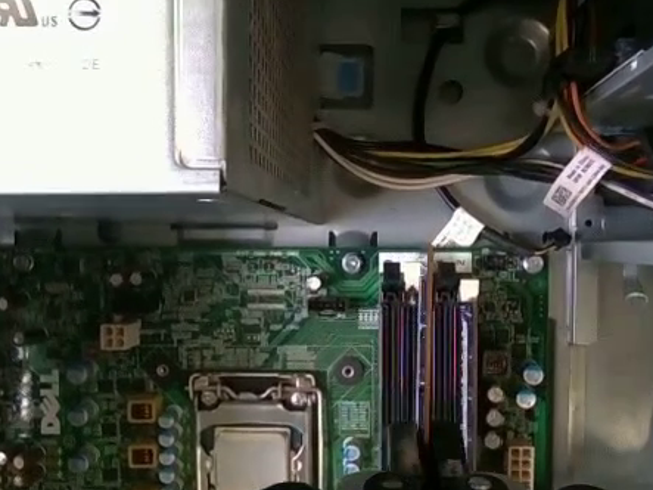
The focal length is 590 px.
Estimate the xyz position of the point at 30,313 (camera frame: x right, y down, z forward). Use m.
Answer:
(-0.119, 0.028, 0.245)

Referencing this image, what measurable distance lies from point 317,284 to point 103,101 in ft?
0.489

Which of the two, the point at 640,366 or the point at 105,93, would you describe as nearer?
the point at 105,93

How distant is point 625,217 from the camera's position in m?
0.227

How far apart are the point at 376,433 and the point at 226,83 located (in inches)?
6.91

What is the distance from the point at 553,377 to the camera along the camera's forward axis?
236mm

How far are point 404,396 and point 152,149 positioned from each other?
16.1 centimetres

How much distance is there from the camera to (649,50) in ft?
0.471

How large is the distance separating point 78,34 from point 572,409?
9.01 inches

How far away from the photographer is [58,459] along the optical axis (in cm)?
24.4

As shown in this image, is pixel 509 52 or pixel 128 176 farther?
pixel 509 52

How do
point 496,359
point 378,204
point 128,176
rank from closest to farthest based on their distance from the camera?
point 128,176, point 496,359, point 378,204

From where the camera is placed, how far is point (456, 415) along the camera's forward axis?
0.697ft

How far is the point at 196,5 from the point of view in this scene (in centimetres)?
9.2

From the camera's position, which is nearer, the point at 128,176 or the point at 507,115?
the point at 128,176

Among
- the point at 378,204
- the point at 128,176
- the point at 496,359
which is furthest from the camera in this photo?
the point at 378,204

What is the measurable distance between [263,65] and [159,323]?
0.144 m

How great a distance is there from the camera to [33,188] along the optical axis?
0.095 m

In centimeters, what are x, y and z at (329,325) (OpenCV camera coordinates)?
(0.1, 3.2, 23.4)

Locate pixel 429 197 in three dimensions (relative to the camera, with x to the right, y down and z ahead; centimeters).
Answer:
(4.3, -2.0, 23.9)

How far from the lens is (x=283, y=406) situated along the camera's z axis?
23.2 centimetres

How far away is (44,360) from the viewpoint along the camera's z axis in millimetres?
244

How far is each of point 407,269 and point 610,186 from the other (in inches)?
3.25
